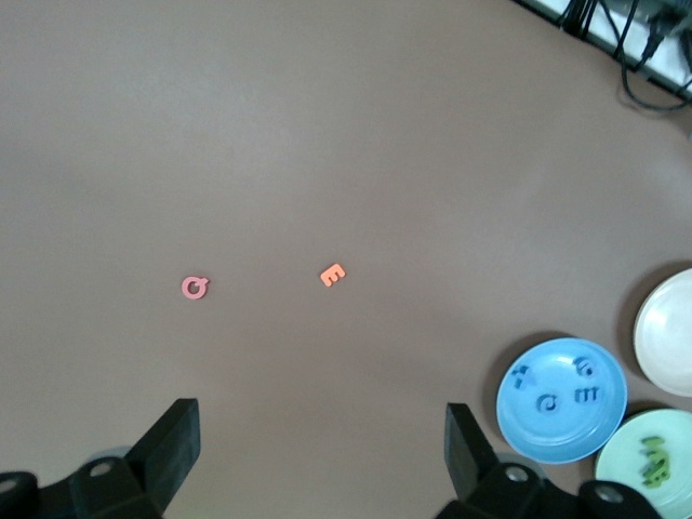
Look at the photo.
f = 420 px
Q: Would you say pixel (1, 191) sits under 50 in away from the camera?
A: yes
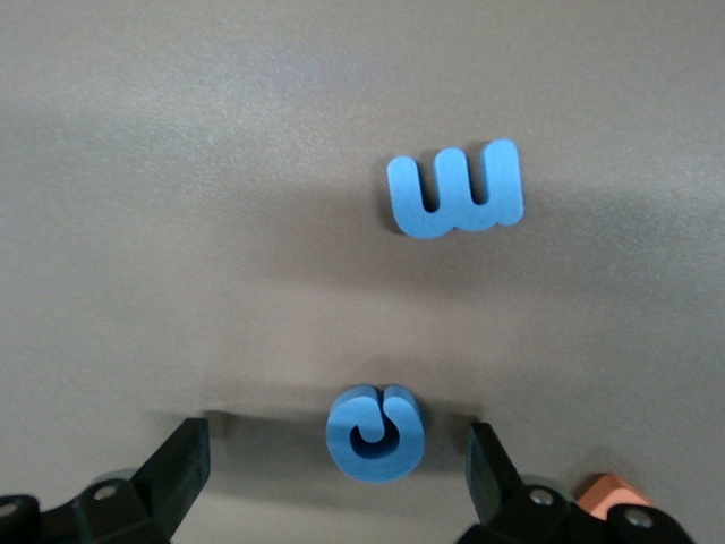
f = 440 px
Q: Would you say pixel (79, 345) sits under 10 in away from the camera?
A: yes
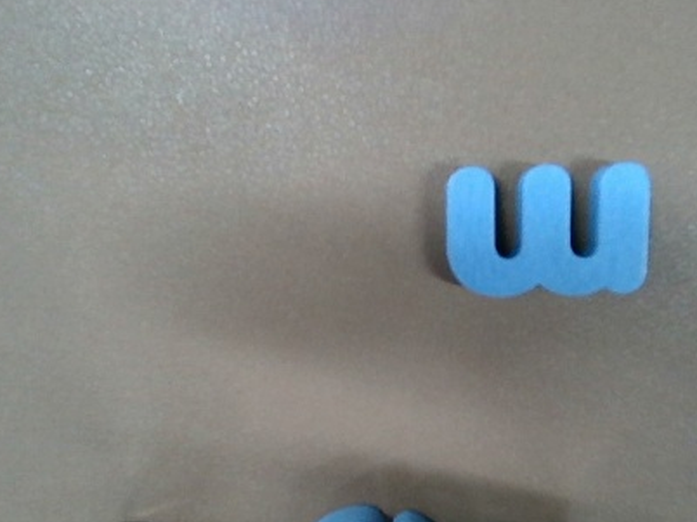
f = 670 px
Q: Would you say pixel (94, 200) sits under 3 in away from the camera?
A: no
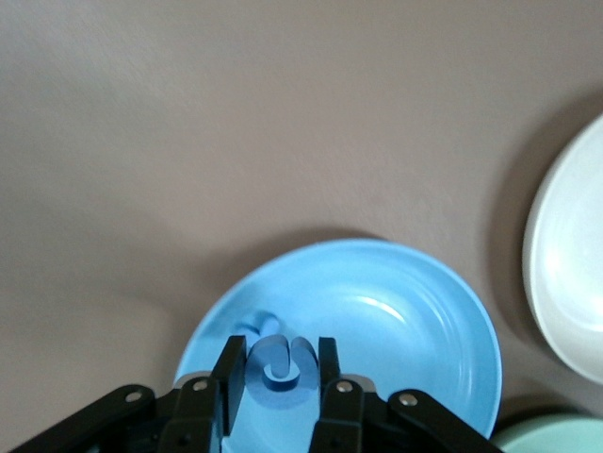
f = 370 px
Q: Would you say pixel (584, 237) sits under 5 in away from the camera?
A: no
